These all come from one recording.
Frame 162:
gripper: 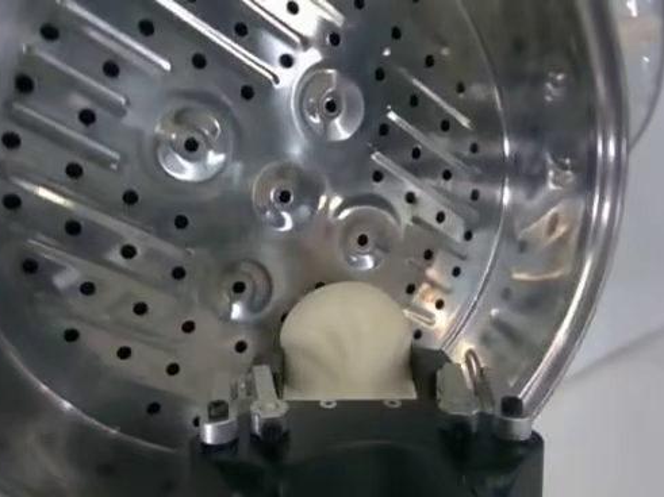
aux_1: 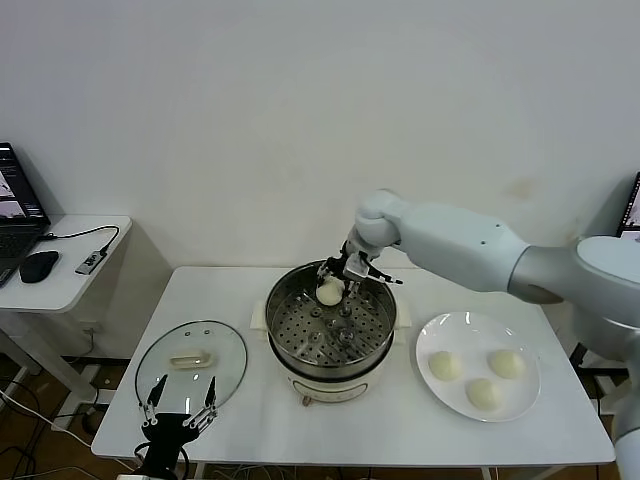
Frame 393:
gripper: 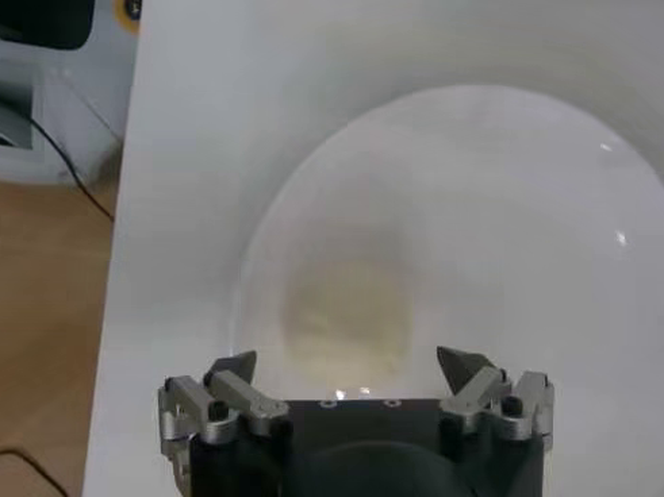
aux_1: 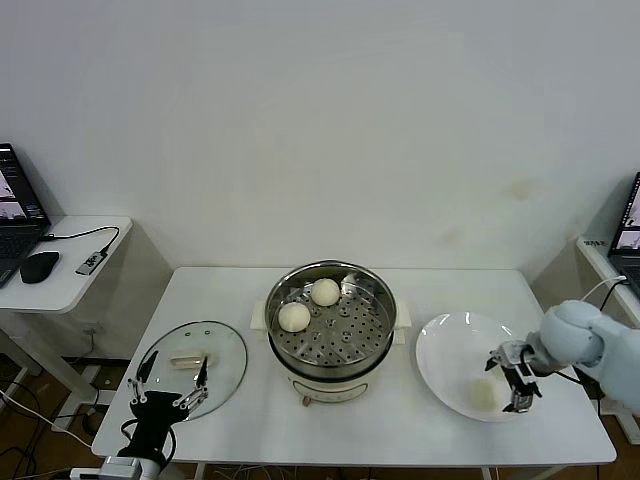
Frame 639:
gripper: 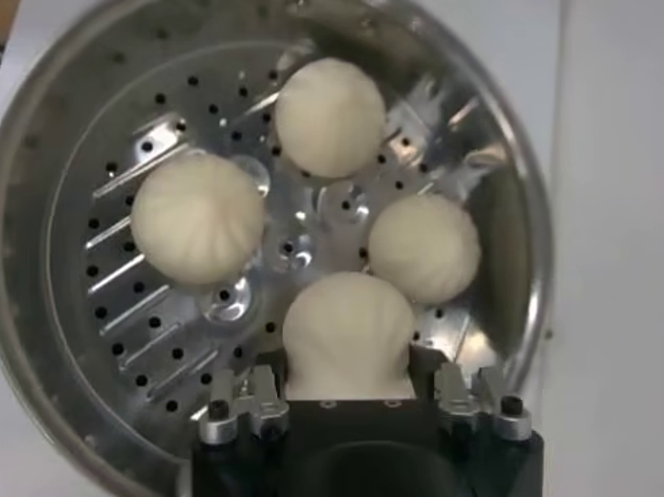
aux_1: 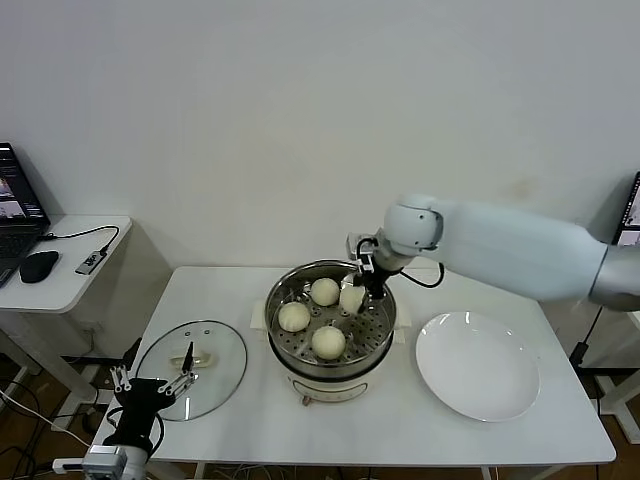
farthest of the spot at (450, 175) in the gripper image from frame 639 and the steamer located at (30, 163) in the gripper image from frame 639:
spot at (450, 175) in the gripper image from frame 639
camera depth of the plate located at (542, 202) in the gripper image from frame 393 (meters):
0.30
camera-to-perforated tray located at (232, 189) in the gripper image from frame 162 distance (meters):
0.21
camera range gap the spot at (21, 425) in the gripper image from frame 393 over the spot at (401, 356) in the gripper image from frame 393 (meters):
0.69
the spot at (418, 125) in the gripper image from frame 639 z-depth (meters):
0.32
